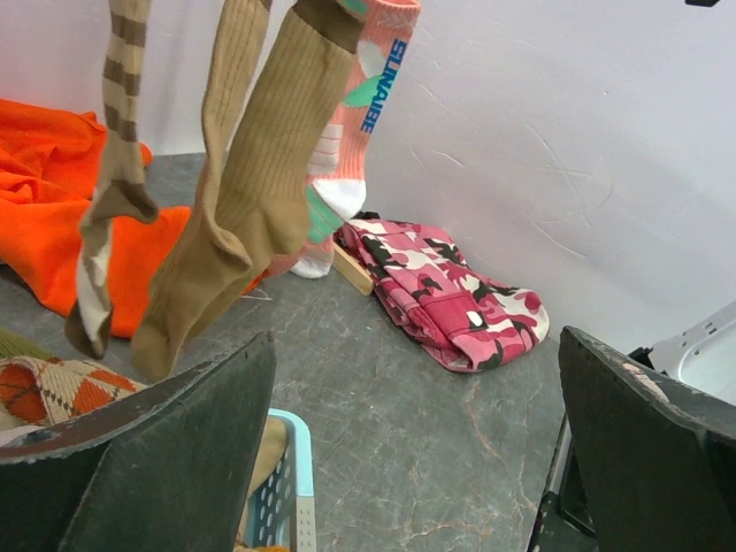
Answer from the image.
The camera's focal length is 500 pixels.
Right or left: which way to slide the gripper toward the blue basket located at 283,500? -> left
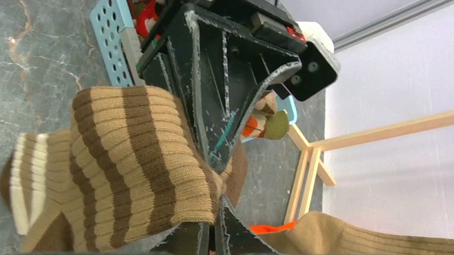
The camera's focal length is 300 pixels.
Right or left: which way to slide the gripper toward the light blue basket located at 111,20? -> left
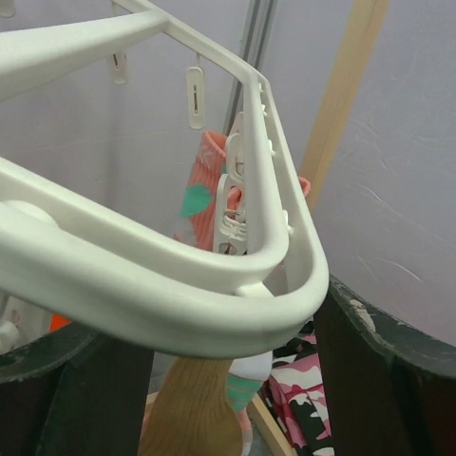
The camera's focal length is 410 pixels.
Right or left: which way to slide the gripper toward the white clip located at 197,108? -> left
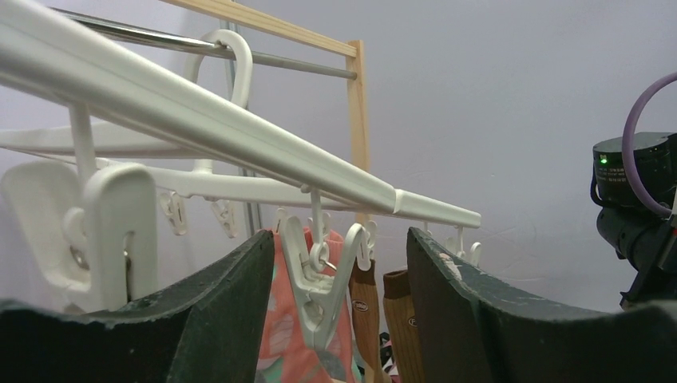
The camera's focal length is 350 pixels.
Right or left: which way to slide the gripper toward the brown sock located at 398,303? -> right
